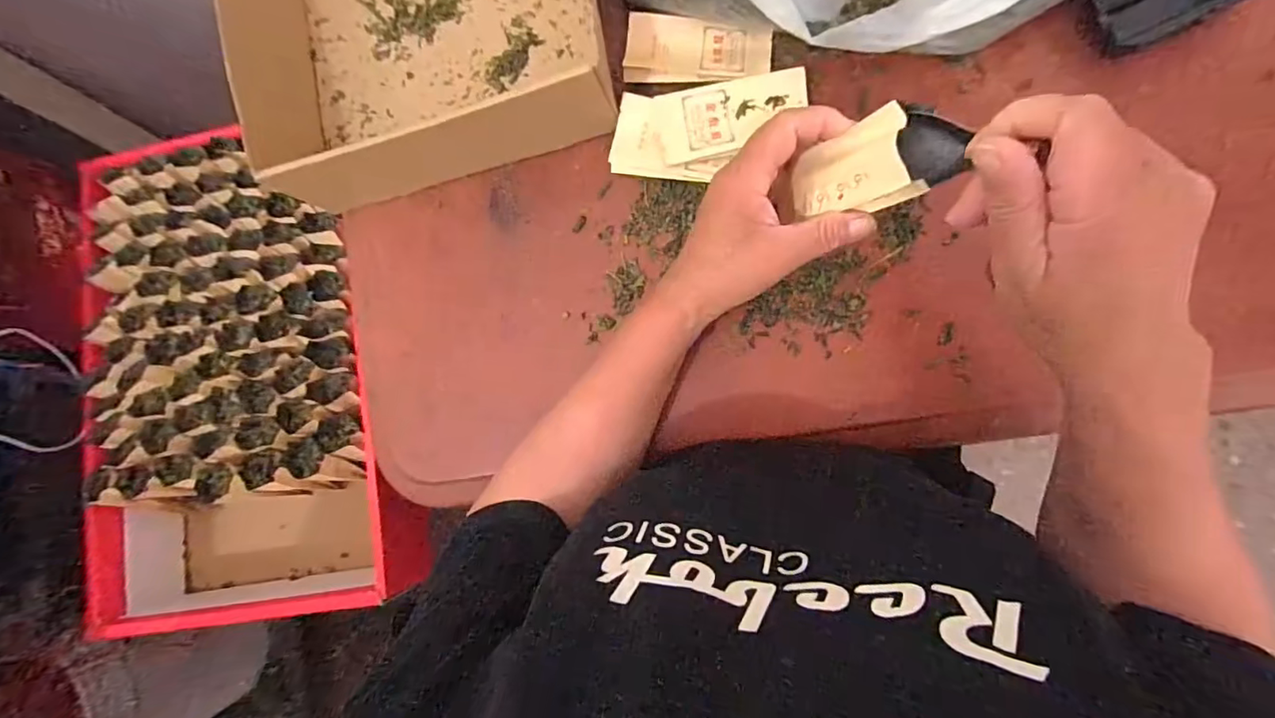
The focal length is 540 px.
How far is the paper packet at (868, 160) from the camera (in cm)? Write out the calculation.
Endpoints: (789, 206), (906, 166)
Real size ≈ 7.2 cm
Apparent size = sqrt((906 - 789)^2 + (206 - 166)^2) = 124 px
Depth = focal length * real size / apparent size = 540 * 7.2 / 124 = 31.4 cm
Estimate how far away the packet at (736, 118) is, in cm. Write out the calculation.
Endpoints: (658, 132), (808, 100)
Real size ≈ 11.2 cm
Apparent size = sqrt((808 - 658)^2 + (132 - 100)^2) = 153 px
Depth = focal length * real size / apparent size = 540 * 11.2 / 153 = 39.5 cm
